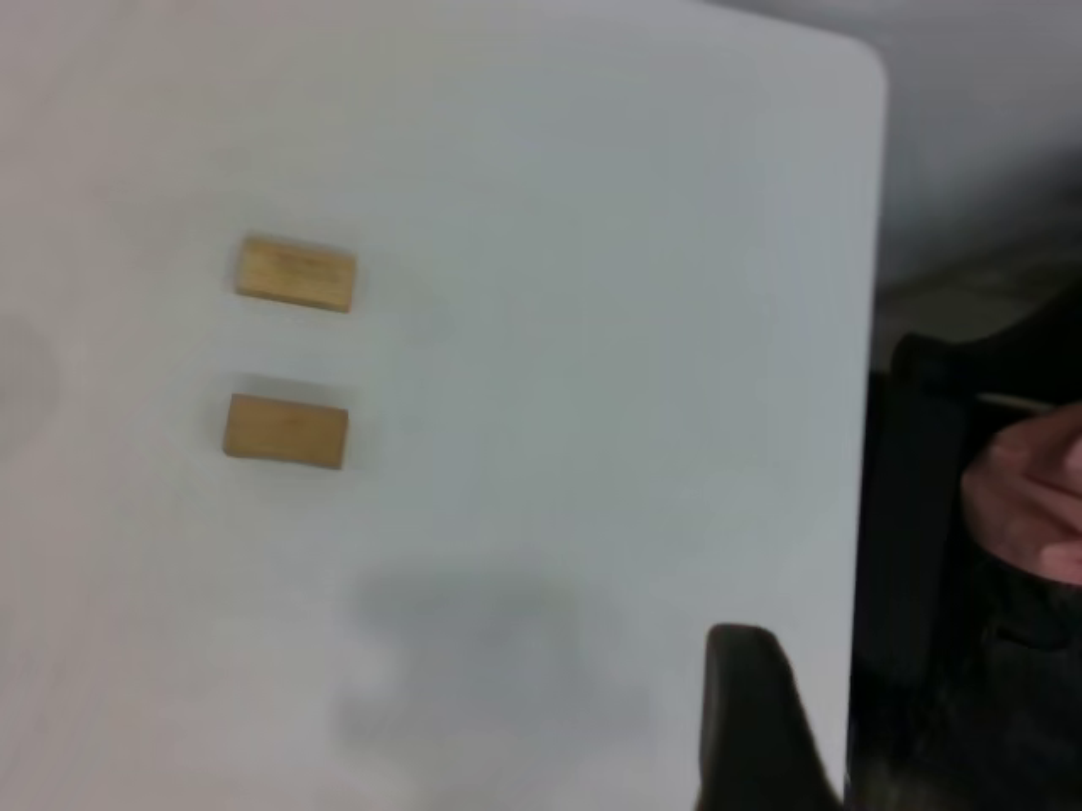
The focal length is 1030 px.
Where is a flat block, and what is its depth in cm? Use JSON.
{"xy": [295, 272], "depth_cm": 57.4}
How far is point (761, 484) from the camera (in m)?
0.62
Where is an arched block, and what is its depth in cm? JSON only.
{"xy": [288, 429], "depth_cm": 54.6}
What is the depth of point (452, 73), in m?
0.62
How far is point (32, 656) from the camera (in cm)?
52.8
